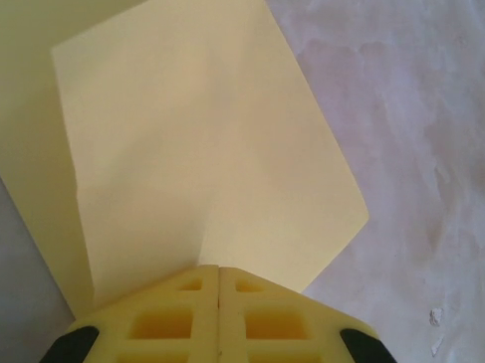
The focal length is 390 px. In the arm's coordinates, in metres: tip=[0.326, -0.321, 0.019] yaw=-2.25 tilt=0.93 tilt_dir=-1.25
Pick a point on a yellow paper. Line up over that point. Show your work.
Yellow paper: pixel (209, 161)
Spot straight below the gripper: (205, 285)
Error right in the image ~ 0.000 m
Error up in the image ~ 0.032 m
Image right, in the arm's axes = (cos(yaw), sin(yaw)) = (cos(-2.25), sin(-2.25)) = (-0.628, -0.778)
Image up, in the arm's axes = (-sin(yaw), cos(yaw)) = (0.778, -0.628)
Move = error right * image right + error up * image up = 0.000 * (-0.628, -0.778) + 0.032 * (0.778, -0.628) = (0.025, -0.020) m
Target = tip + move = (0.326, -0.321) + (0.025, -0.020) = (0.351, -0.341) m
Distance to move = sqrt(0.025**2 + (-0.020)**2) = 0.032 m
Lined up before moving (within 0.02 m)? 0.032 >= 0.02, so no
